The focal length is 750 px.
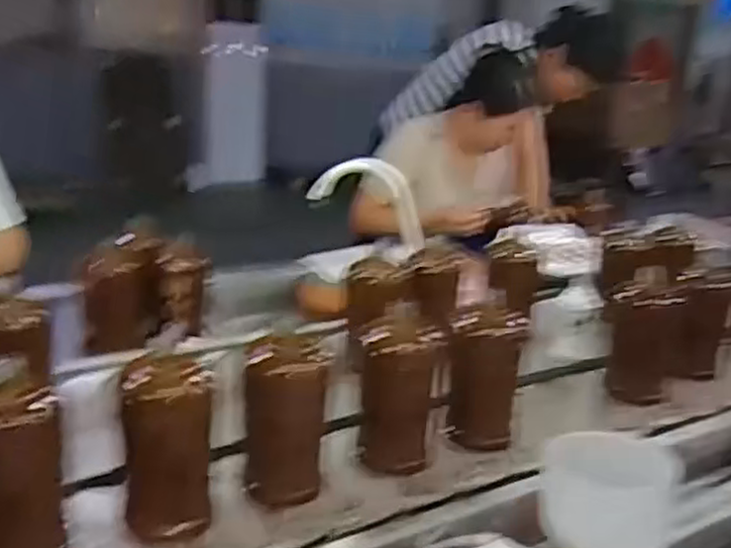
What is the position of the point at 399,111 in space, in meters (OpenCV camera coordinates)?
(0.097, -0.461, 2.110)

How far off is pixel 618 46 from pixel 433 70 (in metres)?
0.498

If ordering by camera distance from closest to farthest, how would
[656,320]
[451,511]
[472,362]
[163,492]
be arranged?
[163,492]
[451,511]
[472,362]
[656,320]

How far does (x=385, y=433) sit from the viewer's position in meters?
0.788

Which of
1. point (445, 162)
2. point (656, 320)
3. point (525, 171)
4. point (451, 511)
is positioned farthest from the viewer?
point (525, 171)

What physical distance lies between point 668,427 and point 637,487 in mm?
239

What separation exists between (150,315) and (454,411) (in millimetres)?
501

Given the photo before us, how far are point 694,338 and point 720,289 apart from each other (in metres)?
0.078

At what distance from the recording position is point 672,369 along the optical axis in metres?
1.026

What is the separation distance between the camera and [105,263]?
1077mm

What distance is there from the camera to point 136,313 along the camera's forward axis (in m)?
1.100

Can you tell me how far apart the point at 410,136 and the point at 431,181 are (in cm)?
12.2

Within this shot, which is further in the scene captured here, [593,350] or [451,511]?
[593,350]

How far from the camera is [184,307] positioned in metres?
1.118

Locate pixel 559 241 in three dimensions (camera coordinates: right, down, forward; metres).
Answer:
(0.432, -0.072, 1.666)

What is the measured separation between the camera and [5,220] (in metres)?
1.323

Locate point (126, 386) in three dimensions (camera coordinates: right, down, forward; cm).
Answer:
(-20.2, 9.5, 63.0)

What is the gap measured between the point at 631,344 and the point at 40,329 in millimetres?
748

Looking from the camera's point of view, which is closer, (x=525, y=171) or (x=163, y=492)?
(x=163, y=492)

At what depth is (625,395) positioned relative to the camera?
1.024 metres

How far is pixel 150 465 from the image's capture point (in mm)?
641

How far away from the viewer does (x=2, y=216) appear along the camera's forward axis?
132.1 centimetres

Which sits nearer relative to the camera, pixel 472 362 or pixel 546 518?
pixel 546 518
